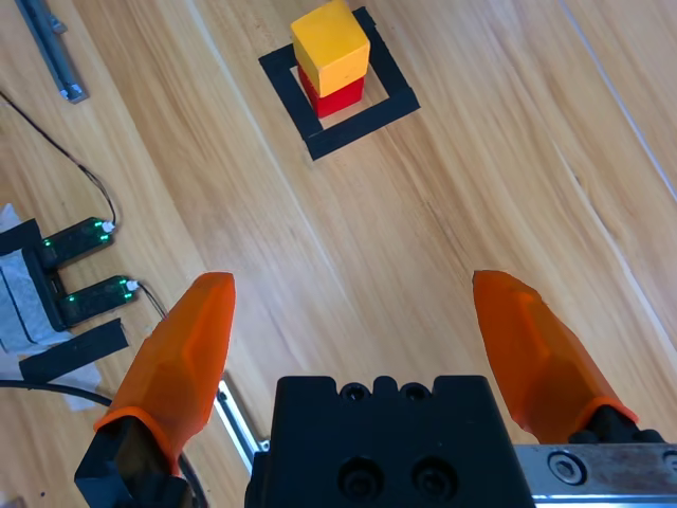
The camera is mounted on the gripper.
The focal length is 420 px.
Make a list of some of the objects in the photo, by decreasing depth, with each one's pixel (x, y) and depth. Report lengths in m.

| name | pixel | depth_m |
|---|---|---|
| metal rail | [46, 29] | 0.338 |
| red cube | [351, 93] | 0.330 |
| yellow cube | [330, 46] | 0.272 |

